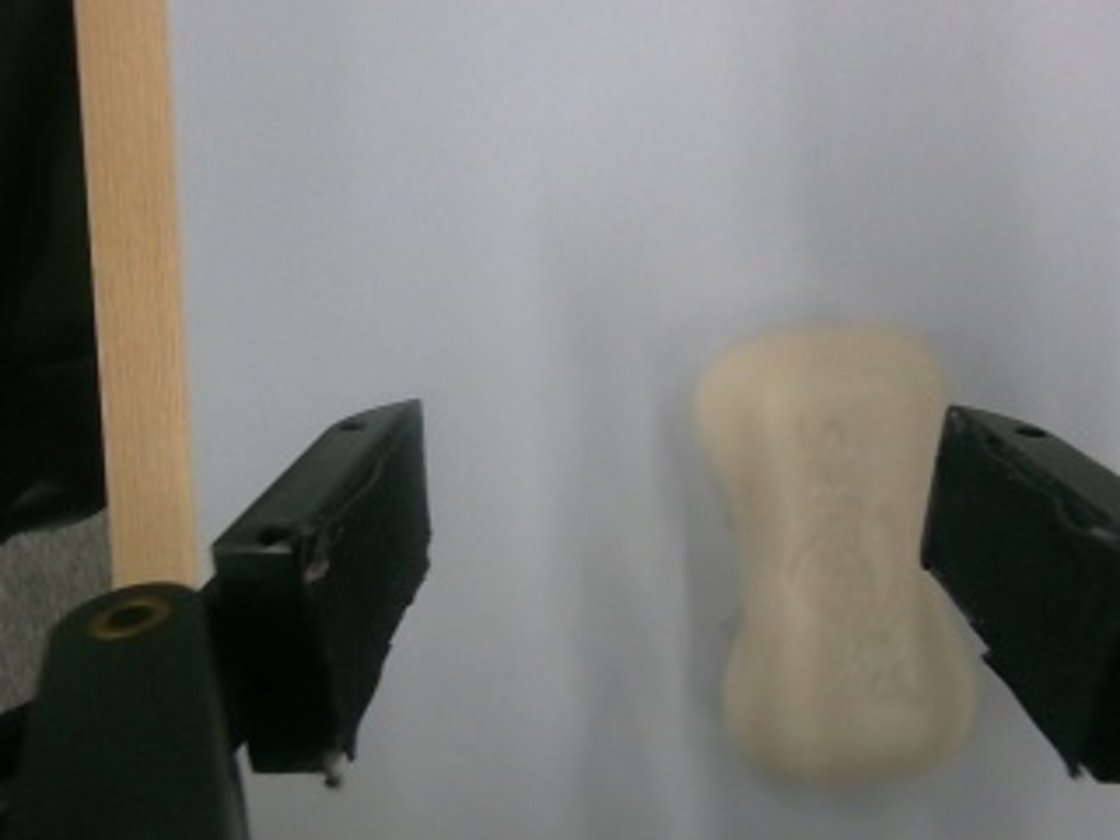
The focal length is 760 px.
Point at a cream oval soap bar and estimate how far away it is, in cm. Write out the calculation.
Pixel: (820, 400)
Edge pixels: (813, 330), (857, 779)
Span in the image = √((857 − 813)² + (779 − 330)²) = 451 px
True span ≈ 9.0 cm
Distance = focal length × true span ÷ span in the image = 760 × 9.0 ÷ 451 = 15.2 cm
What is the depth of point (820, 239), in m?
0.174
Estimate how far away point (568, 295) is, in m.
0.174
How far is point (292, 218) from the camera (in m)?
0.173
